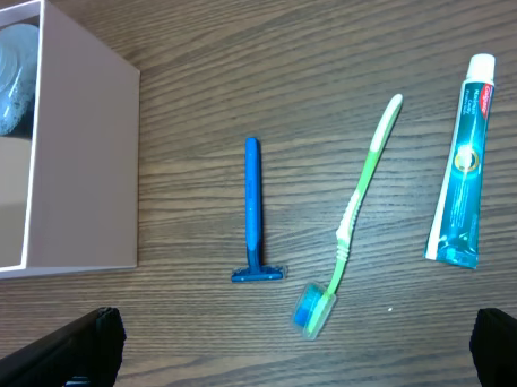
[request] If this photo were printed and then turned round through a half circle, which side would the teal toothpaste tube be on, left or right?
[reply] left
[request] Suppose a toy car drives from the teal toothpaste tube straight to the photo's left side. Does it have to cross the middle of the photo?
[reply] yes
